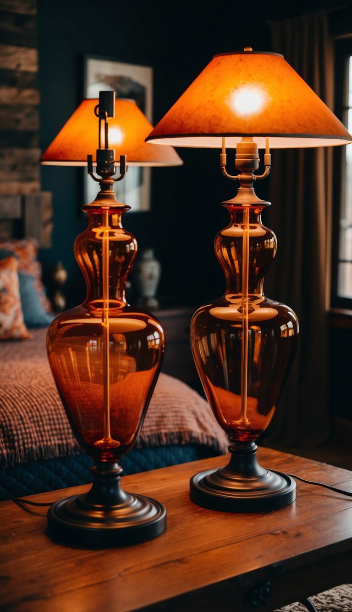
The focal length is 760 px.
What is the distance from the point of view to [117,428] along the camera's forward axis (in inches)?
58.6

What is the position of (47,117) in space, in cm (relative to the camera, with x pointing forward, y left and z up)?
(465, 79, 115)

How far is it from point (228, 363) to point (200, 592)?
19.4 inches

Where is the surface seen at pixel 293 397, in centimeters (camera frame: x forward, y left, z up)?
(438, -68, -53)

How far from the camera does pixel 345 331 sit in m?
4.30

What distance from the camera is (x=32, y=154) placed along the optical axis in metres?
4.47

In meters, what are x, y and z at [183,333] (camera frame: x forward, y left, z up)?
(4.71, -0.04, -0.17)

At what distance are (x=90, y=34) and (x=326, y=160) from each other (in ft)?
5.69

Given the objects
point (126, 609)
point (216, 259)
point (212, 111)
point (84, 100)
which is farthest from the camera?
point (216, 259)

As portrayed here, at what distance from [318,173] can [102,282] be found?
9.66 feet

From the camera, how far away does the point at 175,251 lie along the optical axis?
5.39m

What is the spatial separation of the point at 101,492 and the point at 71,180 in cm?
357

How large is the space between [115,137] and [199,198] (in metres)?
3.30

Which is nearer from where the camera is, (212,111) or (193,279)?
(212,111)

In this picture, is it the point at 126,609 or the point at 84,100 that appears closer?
the point at 126,609

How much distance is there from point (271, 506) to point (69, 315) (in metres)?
0.59

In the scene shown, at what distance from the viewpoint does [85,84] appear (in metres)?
4.74

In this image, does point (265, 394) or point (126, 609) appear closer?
point (126, 609)

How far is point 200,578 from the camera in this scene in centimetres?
129

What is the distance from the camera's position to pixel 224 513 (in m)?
1.60

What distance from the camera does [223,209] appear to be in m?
5.06

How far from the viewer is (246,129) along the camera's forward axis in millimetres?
1392

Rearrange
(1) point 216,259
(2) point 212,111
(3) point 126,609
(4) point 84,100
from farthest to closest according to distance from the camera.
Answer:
(1) point 216,259 > (4) point 84,100 > (2) point 212,111 > (3) point 126,609
